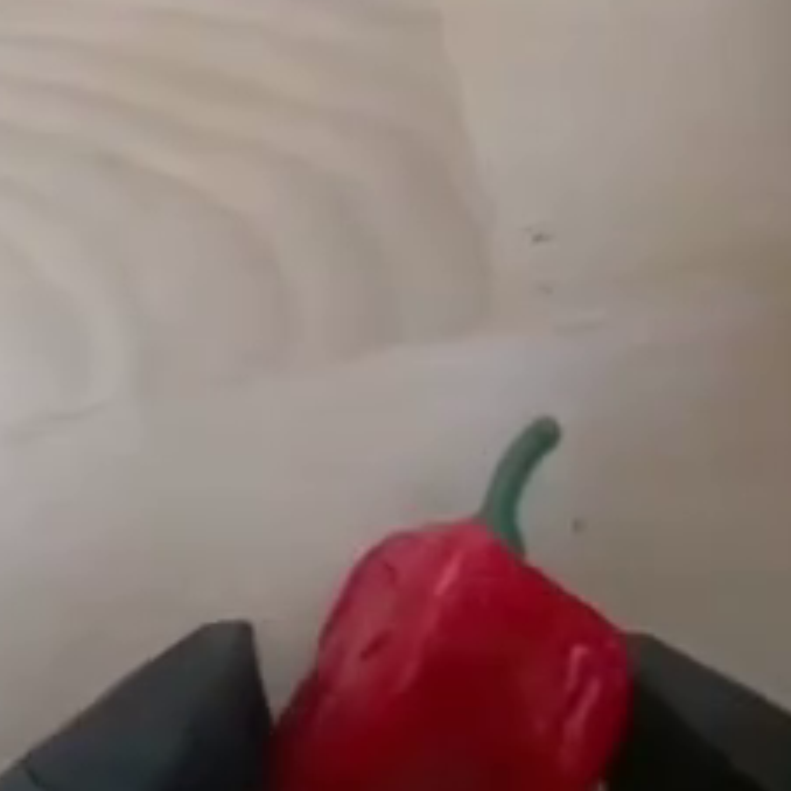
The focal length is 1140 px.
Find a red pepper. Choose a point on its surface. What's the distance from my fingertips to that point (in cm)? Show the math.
Where the fingertips would meet: pixel (435, 666), depth ≈ 10.9 cm
Red pepper: pixel (446, 736), depth ≈ 8.6 cm
Ahead = object depth − fingertip depth = 8.6 − 10.9 = -2.3 cm
Right of the fingertips ≈ -0.1 cm
Down from the fingertips ≈ 0.2 cm
Distance = √(ahead² + right² + down²) = √((-2.3)² + (-0.1)² + 0.2²) = 2.3 cm
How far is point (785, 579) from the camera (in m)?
0.115
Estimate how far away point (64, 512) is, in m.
0.102
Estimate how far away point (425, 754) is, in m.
0.087
